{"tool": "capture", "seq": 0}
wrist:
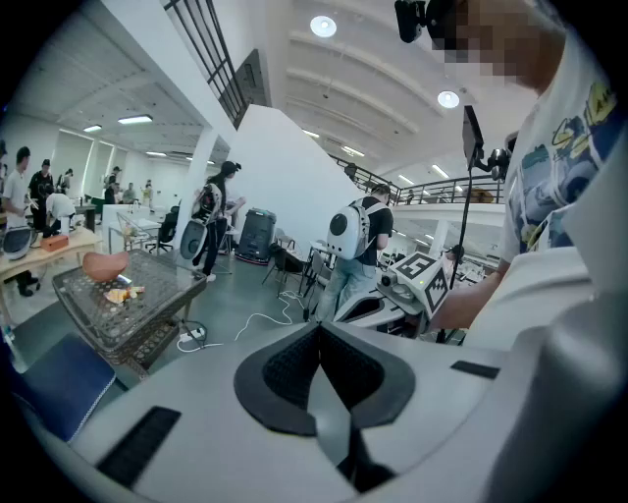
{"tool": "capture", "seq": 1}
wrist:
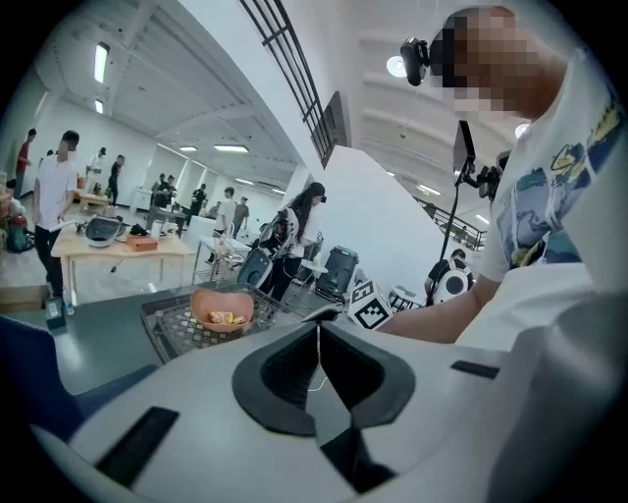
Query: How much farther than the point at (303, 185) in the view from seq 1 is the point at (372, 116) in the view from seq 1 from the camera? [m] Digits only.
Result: 0.80
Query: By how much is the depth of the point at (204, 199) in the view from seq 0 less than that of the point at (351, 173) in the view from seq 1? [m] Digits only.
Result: 2.12
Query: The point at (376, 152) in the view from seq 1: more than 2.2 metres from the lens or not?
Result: Yes.
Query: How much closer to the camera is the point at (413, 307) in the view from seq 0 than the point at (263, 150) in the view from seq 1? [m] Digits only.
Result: 2.96
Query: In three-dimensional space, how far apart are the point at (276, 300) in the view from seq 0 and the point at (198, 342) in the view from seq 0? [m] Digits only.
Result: 1.15
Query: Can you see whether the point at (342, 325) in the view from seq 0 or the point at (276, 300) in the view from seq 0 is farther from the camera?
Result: point at (276, 300) in the view from seq 0
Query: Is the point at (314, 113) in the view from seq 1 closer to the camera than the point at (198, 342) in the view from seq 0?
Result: No.
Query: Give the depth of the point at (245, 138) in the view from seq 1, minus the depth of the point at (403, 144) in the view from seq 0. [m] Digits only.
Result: -2.08
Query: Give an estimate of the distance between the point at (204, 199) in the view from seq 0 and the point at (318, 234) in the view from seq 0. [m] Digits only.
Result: 2.60
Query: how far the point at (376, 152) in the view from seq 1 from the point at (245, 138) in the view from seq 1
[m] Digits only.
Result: 4.72
